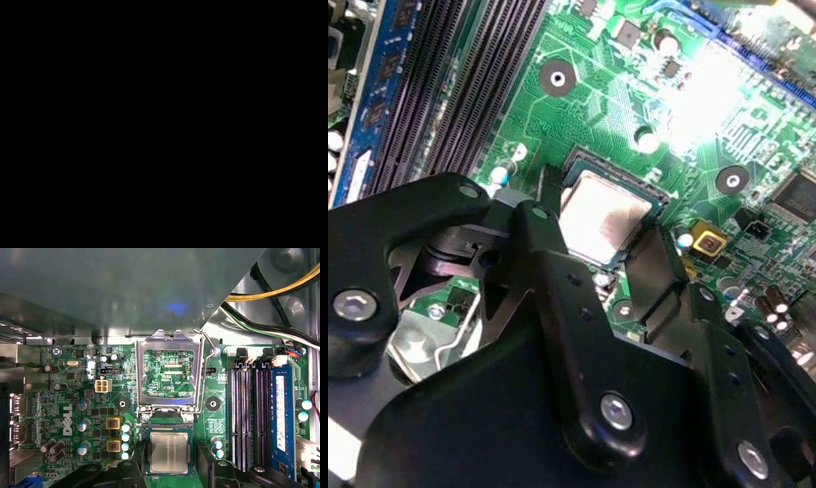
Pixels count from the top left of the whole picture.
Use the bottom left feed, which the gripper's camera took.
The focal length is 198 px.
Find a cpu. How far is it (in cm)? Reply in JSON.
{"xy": [170, 448], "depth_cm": 15.8}
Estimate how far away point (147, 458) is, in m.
0.157
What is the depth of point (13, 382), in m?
0.138
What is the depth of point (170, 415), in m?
0.162
